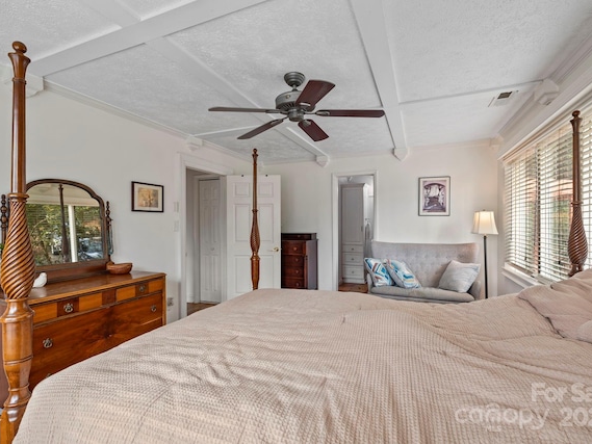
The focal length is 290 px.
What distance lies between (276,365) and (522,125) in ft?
10.8

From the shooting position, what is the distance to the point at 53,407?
2.87 ft

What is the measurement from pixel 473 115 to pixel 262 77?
2.19 m

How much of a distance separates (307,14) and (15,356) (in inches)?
78.7

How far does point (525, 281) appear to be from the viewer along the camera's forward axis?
2.72 meters

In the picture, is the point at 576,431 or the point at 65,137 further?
the point at 65,137

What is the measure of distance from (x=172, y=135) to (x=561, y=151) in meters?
3.80

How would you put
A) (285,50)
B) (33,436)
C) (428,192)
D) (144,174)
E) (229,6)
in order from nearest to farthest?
(33,436)
(229,6)
(285,50)
(144,174)
(428,192)

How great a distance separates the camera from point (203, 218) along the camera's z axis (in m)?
4.82

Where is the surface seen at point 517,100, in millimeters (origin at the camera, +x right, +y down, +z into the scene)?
(1989, -1090, 2489)

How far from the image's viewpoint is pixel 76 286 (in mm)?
2102

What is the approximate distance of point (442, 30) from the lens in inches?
62.1

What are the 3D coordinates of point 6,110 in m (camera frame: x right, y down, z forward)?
(-2.02, -0.78, 2.08)

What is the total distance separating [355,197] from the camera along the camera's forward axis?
623 cm

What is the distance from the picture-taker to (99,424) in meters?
0.79

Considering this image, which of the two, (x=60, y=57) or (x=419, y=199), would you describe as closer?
(x=60, y=57)

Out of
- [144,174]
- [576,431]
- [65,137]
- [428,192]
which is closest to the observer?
[576,431]

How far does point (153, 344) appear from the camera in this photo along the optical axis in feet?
3.79

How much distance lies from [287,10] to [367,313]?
5.07 feet

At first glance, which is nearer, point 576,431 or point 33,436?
point 576,431

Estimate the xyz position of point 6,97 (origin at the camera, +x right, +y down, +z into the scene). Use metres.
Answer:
(-2.03, -0.88, 2.08)

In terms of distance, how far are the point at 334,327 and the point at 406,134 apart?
2950 mm

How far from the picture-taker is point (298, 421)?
682 millimetres
